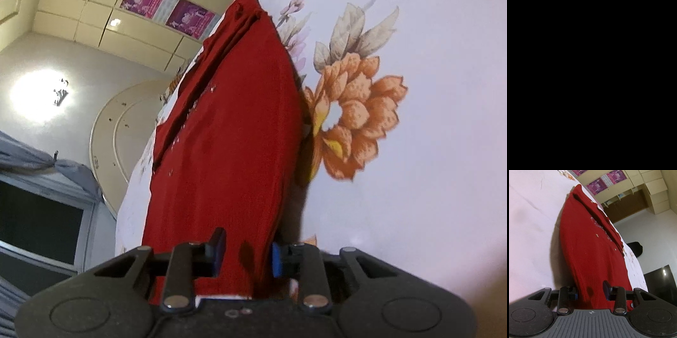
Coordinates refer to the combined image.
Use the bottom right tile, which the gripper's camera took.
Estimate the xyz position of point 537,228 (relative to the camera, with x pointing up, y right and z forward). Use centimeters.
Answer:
(3.1, -6.7, 10.1)

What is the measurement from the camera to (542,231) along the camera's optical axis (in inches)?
4.18

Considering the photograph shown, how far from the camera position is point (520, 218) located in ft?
0.267

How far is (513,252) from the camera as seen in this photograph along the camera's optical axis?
0.213 feet

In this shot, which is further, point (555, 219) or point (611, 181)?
point (611, 181)

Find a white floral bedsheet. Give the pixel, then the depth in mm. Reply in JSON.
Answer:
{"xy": [521, 224], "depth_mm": 81}

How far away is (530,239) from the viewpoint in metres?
0.088

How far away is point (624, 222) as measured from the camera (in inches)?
139.79

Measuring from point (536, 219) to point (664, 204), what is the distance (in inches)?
151.64

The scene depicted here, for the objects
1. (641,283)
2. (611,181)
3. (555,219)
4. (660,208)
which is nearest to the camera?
(555,219)

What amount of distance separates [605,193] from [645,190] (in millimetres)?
1351

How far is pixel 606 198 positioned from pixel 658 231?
184.7cm

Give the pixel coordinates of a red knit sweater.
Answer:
(589, 242)

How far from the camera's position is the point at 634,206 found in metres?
3.081

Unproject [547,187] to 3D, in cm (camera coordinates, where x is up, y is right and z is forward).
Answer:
(14.2, -9.4, 15.2)

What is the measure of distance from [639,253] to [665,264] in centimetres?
81.4

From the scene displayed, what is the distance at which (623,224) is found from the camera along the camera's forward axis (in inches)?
138.55

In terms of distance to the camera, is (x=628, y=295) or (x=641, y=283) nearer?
(x=628, y=295)

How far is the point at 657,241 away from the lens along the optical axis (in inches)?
92.40
